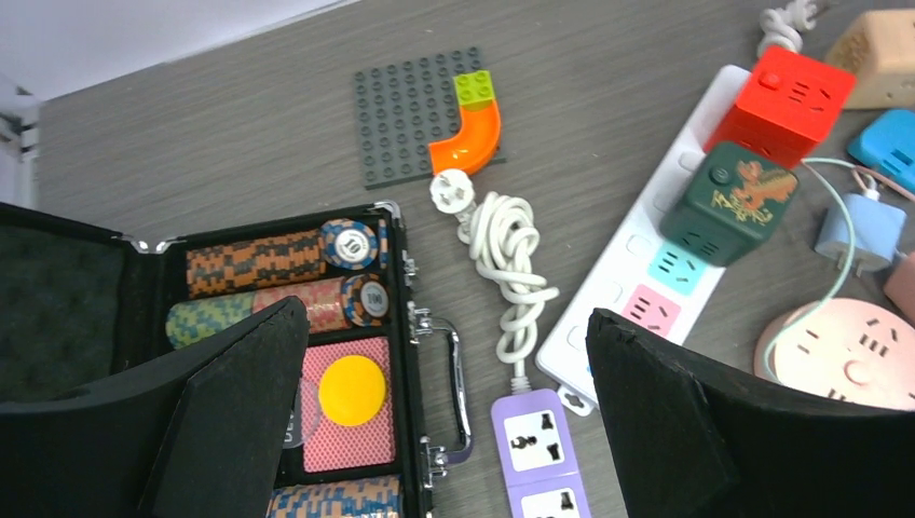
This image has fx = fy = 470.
I need the width of the white plug near (451, 193). A rough figure will do. 38 mm
Figure out whether the grey brick plate near (421, 113) or the long white power strip near (647, 292) is nearer the camera. The long white power strip
Determine whether the white plug near (451, 193) or the green cube adapter near (728, 206) is closer to the camera. The green cube adapter
Estimate the camera's range to the purple power strip near (533, 442). A rough figure will do. 308 mm
